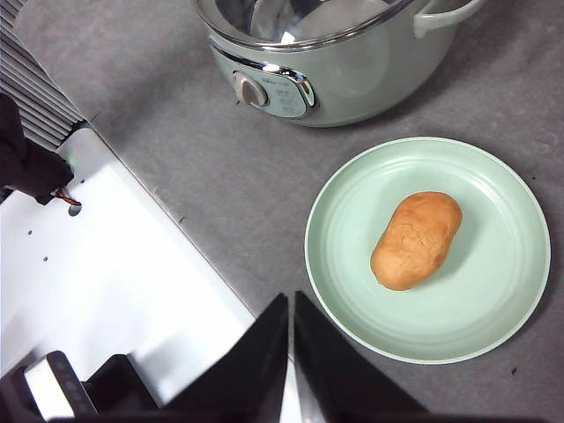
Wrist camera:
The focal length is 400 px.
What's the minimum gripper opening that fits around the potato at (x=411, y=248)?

5.0 centimetres

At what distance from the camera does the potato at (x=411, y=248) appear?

31.5 centimetres

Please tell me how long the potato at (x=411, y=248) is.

8.9 centimetres

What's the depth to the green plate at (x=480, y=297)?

33.4 centimetres

